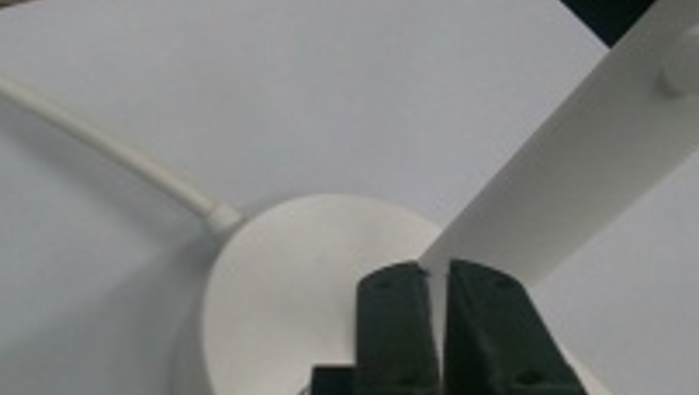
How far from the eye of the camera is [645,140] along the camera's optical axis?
0.120 metres

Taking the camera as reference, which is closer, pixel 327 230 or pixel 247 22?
pixel 327 230

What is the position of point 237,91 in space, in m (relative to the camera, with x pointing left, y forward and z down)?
(0.039, 0.269, -0.036)

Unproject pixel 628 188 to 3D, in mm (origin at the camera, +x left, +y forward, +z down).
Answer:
(-48, 129, -1)

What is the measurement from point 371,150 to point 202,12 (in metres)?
0.081

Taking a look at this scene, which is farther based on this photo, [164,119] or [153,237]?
[164,119]

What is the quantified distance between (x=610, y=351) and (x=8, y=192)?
0.686 feet

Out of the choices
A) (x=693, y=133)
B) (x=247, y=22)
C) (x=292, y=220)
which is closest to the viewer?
(x=693, y=133)

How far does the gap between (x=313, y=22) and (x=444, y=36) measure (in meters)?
0.066

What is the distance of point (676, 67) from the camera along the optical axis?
110 millimetres

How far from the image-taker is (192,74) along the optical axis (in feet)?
0.870

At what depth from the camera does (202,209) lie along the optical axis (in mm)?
211

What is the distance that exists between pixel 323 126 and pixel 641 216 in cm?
15.1

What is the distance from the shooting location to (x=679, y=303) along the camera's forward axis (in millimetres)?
305

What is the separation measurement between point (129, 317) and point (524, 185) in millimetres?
116

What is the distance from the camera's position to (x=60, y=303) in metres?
0.195

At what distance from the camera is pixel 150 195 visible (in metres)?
0.227

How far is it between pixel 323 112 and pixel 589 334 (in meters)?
0.128

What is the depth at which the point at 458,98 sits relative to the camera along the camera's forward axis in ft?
1.052

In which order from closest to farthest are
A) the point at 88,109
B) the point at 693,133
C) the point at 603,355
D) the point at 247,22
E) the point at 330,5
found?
the point at 693,133, the point at 88,109, the point at 603,355, the point at 247,22, the point at 330,5

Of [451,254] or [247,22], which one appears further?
[247,22]

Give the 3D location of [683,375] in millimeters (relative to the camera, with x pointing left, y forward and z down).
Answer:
(-128, 280, 68)

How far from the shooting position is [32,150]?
8.65 inches
